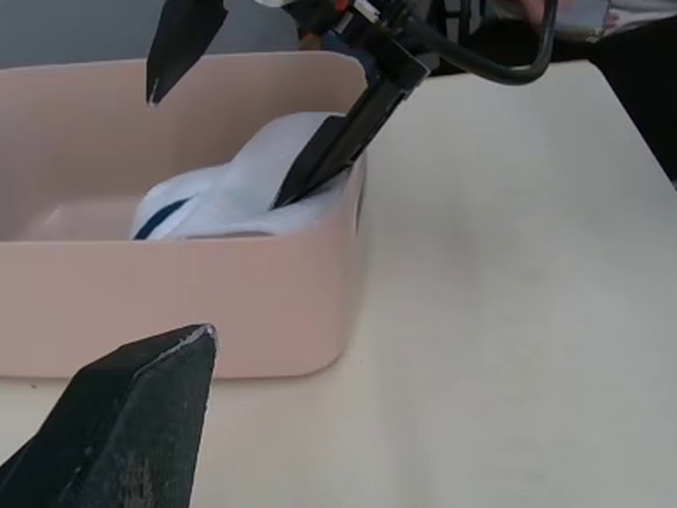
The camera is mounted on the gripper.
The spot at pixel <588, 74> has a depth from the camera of 54.8 cm.
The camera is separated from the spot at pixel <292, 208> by 29.4 cm.
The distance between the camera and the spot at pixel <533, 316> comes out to 34.8 cm.
